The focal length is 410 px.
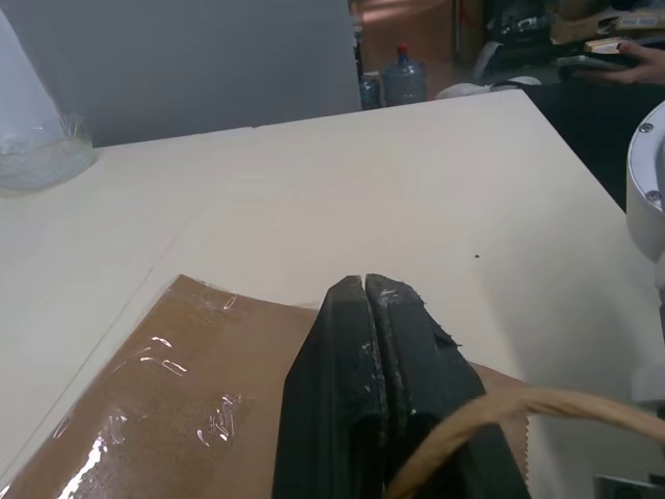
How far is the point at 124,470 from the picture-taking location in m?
0.207

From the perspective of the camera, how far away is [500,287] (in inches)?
10.34

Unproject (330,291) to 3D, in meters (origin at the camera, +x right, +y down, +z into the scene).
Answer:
(0.000, 0.008, 0.086)

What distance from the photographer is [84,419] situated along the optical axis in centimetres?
23.8

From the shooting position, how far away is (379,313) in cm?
7.5

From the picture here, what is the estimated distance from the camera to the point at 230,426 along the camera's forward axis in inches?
8.52

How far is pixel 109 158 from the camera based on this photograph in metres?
0.647

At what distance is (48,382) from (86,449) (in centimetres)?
7.6

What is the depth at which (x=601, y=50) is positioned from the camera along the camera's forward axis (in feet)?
2.606

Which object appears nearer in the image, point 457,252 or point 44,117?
point 457,252

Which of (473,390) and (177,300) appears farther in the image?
(177,300)

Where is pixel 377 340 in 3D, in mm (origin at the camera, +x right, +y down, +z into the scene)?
(8, 15, 69)

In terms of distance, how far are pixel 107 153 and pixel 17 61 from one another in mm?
218

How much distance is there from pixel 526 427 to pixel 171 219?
374mm

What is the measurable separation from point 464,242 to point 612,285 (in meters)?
0.097

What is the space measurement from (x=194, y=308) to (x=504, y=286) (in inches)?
8.47

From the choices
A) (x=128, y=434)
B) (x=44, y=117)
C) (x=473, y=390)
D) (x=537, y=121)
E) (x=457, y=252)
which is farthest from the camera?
(x=44, y=117)

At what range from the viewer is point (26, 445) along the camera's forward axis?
231mm

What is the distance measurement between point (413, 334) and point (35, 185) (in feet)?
2.217

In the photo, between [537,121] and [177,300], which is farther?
[537,121]

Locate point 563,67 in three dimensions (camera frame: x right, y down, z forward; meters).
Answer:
(0.469, -0.380, 0.825)

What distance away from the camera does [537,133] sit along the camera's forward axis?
43.2 centimetres

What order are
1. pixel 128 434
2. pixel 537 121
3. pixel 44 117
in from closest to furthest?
pixel 128 434 < pixel 537 121 < pixel 44 117
